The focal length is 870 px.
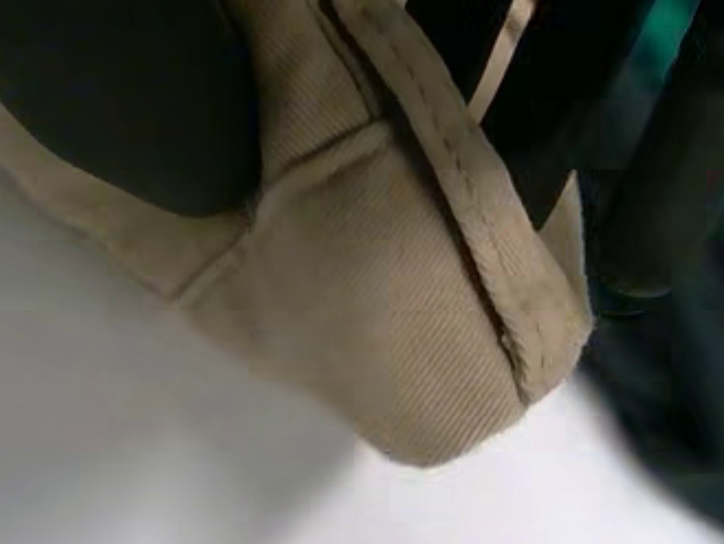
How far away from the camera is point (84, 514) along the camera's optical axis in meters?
0.151

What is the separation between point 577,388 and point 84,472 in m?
0.169

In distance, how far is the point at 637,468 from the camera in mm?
278

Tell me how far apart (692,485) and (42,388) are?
0.198 metres

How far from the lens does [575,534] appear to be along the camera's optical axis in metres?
0.243

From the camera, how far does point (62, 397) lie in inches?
6.20

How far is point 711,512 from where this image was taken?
277 mm

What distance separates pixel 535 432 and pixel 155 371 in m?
0.122

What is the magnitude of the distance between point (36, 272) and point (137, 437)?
3.6 centimetres

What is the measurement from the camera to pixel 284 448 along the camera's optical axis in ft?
0.613

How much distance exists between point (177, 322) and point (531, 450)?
0.380 ft

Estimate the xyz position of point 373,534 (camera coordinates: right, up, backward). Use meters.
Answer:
(0.003, -0.058, -0.193)

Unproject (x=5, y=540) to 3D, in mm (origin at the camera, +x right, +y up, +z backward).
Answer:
(-57, -43, -141)

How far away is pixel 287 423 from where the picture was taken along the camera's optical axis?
190 millimetres

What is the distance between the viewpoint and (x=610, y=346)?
260 mm

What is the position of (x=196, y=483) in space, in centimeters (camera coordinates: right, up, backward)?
(-3.2, -4.1, -16.9)

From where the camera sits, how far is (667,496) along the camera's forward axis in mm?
284

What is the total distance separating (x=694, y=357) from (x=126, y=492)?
0.167 metres
